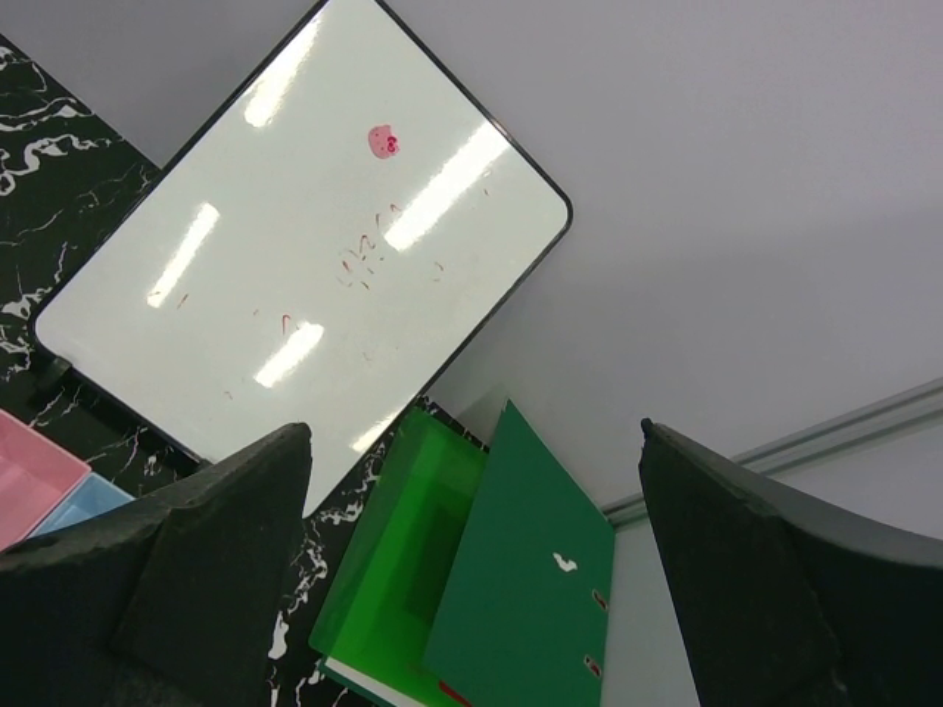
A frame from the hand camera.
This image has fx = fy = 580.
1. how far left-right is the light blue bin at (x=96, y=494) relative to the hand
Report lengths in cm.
left: 29 cm
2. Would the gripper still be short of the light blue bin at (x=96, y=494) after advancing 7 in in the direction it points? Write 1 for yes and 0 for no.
0
